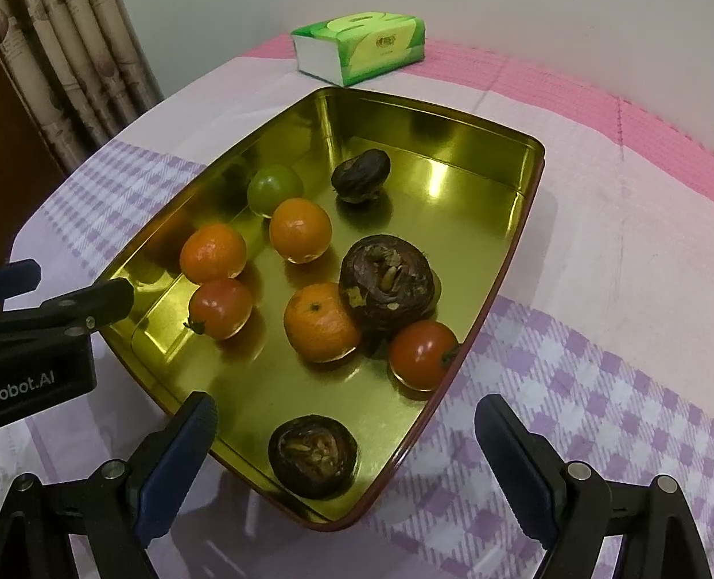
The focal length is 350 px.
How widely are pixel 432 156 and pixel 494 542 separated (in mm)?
250

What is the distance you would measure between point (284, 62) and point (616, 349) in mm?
508

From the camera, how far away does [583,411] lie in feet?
0.473

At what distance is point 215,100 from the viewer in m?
0.375

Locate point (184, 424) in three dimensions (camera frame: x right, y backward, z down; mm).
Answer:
(-46, -82, 36)

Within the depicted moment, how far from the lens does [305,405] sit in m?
0.164

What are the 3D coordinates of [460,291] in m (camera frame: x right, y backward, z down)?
(0.057, -0.190, 0.001)

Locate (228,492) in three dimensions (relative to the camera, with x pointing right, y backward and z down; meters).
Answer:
(-0.061, -0.141, 0.098)

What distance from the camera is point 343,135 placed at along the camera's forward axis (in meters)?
0.280

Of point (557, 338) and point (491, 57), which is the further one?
point (491, 57)

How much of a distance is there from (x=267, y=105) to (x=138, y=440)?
34.2cm

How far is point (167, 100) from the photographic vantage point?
41.5 centimetres

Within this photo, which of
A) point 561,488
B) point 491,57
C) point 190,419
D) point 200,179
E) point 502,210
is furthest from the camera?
point 491,57

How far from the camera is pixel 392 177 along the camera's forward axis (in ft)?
0.808

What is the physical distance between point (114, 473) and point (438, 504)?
0.420ft

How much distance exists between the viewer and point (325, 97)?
0.249 meters

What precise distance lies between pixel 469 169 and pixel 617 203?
0.130 m

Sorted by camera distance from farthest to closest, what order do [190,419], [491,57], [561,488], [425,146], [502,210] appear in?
[491,57] → [425,146] → [502,210] → [190,419] → [561,488]

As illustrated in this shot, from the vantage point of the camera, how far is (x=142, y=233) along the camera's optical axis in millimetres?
173

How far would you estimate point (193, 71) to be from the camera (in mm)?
785

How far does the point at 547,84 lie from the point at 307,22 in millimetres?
442

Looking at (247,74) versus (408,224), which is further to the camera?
(247,74)

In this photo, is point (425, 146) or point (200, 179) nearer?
point (200, 179)
